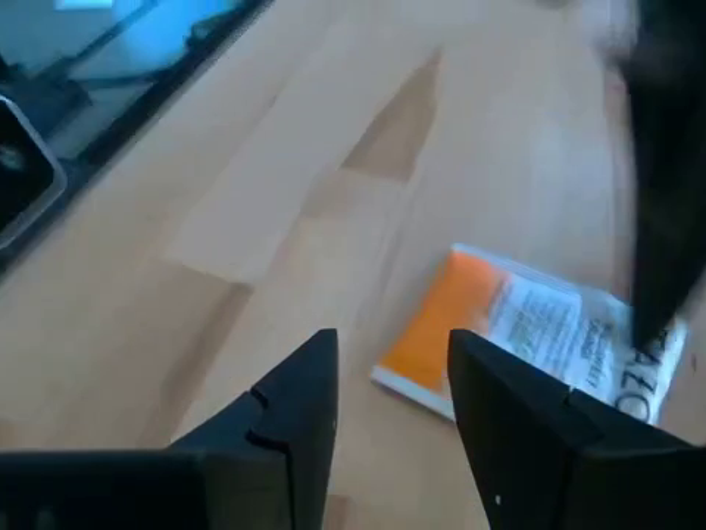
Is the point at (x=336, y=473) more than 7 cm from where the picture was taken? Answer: yes
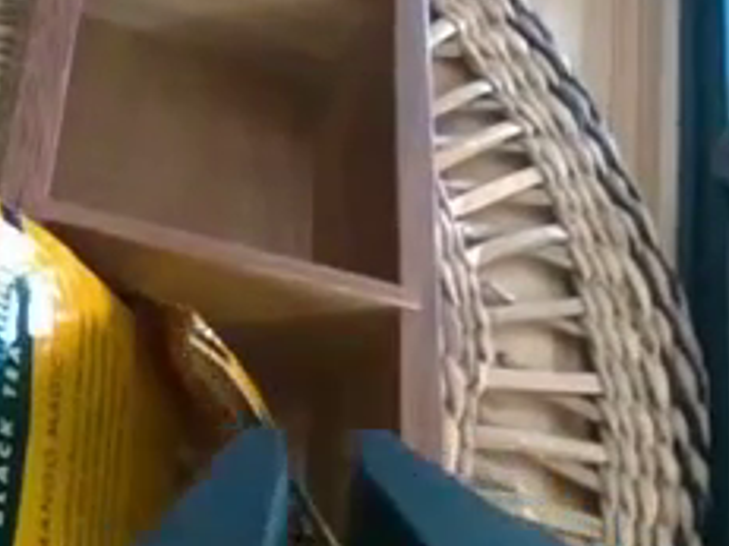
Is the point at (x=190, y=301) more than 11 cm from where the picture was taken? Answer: yes
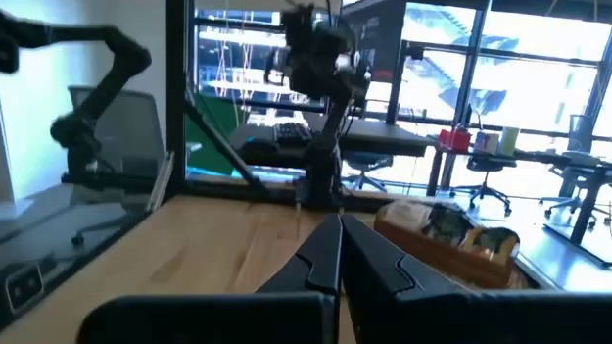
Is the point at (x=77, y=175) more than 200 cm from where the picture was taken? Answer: no
